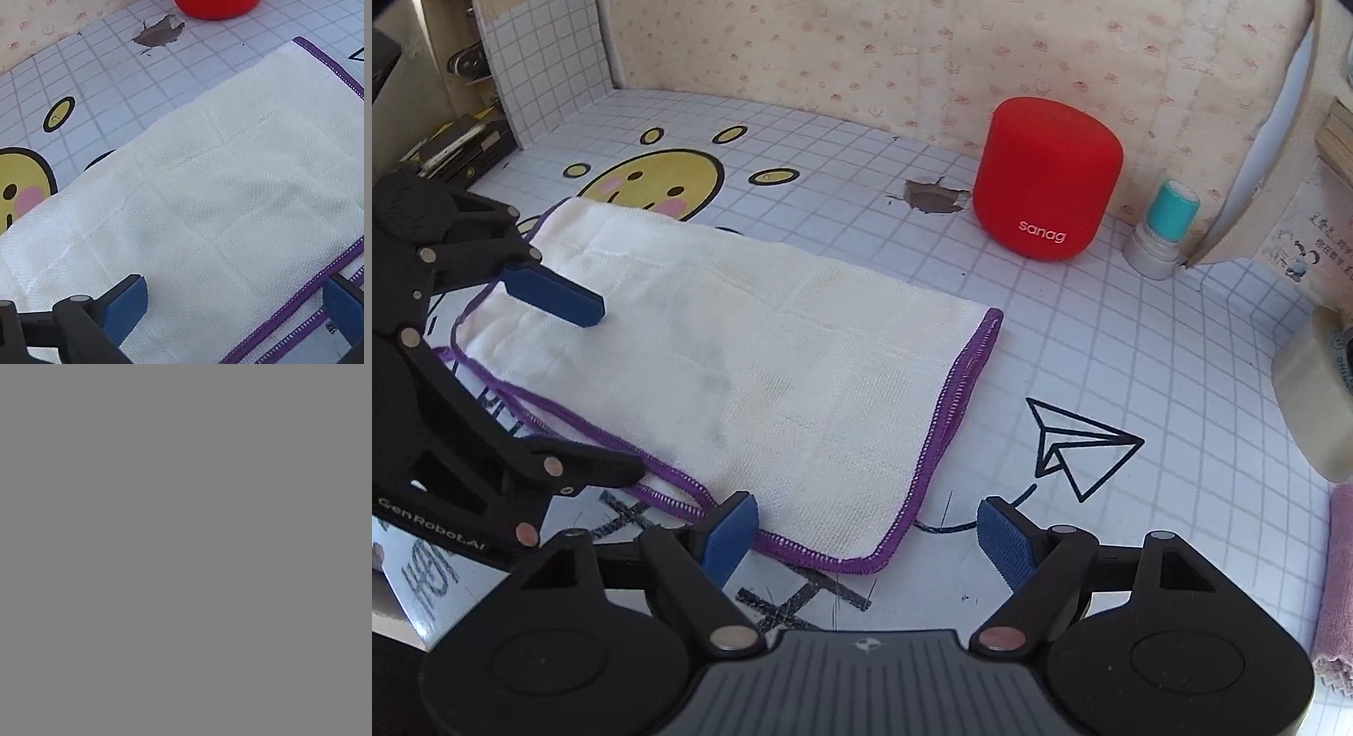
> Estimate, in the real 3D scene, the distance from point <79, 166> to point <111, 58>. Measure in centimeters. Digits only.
10.4
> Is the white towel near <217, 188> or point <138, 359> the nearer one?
point <138, 359>
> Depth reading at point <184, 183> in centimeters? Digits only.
19.2
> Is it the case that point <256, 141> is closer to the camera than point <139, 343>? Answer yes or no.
no
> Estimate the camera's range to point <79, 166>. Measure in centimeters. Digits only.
21.8
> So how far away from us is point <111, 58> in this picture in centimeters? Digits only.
27.2
